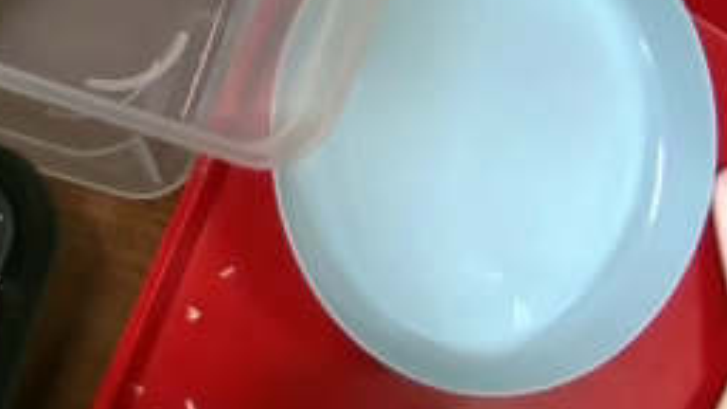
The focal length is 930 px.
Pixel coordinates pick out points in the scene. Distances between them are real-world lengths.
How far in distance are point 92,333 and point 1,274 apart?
3.7cm

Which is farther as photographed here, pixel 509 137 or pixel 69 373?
pixel 509 137

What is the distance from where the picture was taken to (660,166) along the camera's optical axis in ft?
1.281

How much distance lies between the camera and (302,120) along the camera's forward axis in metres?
0.227

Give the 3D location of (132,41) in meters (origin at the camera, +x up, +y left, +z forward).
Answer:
(0.055, 0.078, 0.303)

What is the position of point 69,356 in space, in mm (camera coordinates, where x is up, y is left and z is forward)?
(-51, 99, 298)

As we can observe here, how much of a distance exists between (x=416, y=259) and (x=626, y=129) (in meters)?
0.105

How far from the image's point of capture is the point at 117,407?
11.89 inches

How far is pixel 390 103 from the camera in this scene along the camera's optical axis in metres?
0.345

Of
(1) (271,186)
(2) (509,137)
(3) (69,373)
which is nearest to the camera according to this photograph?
(3) (69,373)

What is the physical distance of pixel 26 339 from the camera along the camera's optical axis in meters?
0.283

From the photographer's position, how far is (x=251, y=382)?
326mm

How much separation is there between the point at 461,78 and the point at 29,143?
162mm

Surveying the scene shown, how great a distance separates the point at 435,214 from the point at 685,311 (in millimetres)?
125

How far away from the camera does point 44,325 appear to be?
0.964ft

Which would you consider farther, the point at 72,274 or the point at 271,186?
the point at 271,186

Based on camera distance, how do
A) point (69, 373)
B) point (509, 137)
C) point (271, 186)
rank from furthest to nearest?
point (509, 137), point (271, 186), point (69, 373)

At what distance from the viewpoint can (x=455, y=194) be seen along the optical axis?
35.9cm

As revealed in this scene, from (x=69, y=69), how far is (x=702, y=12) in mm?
260

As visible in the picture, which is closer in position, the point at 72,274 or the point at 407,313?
the point at 72,274

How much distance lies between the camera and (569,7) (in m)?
0.378

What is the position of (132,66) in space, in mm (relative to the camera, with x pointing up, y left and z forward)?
(46, 78, 302)

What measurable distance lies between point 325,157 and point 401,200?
0.115ft
